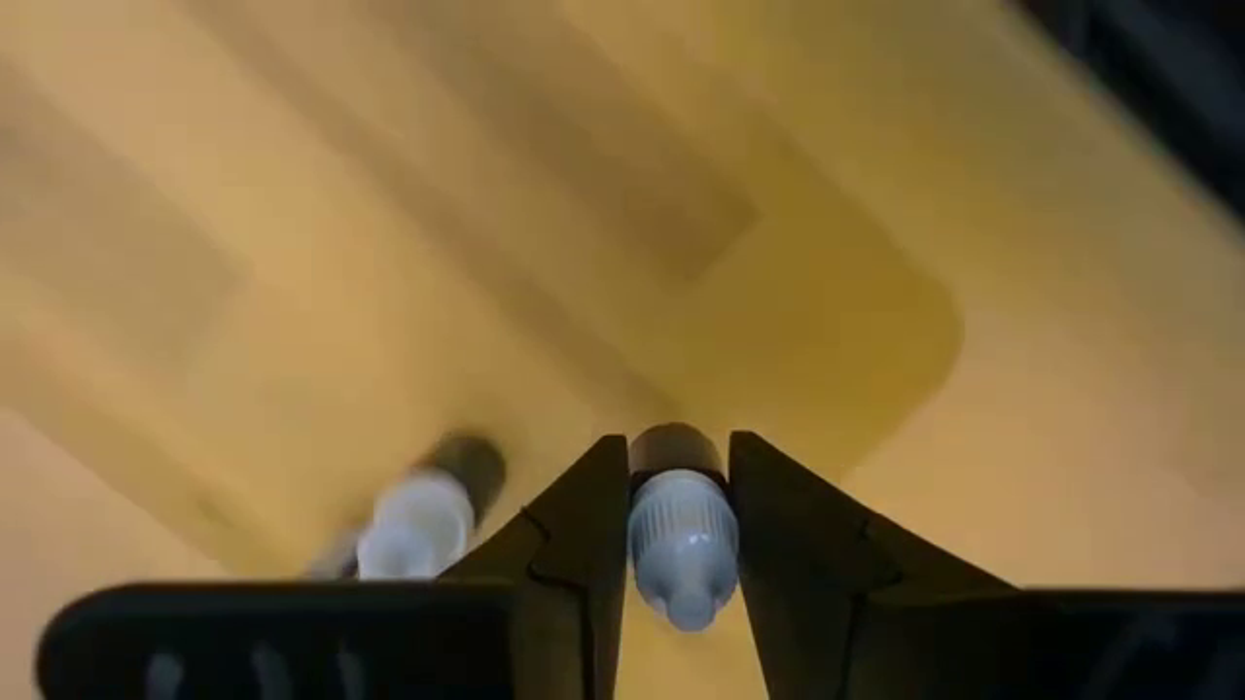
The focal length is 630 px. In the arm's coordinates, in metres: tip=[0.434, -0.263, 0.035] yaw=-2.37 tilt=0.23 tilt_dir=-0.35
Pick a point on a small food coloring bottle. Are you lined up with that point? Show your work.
Small food coloring bottle: pixel (679, 510)
Going straight down, the gripper lands at: (685, 466)
Error right in the image ≈ 0.000 m
Error up in the image ≈ 0.001 m
Image right, in the arm's axes = (cos(yaw), sin(yaw)) = (cos(-2.37), sin(-2.37)) = (-0.717, -0.697)
Image up, in the arm's axes = (-sin(yaw), cos(yaw)) = (0.697, -0.717)
Move = error right × image right + error up × image up = 0.000 × (-0.717, -0.697) + 0.001 × (0.697, -0.717) = (0.001, -0.001) m
Goal = tip + move = (0.434, -0.263) + (0.001, -0.001) = (0.435, -0.264) m
Length of the move = √(0.001² + (-0.001)²) = 0.001 m
Lined up (within 0.02 m)? 0.001 < 0.02, so yes
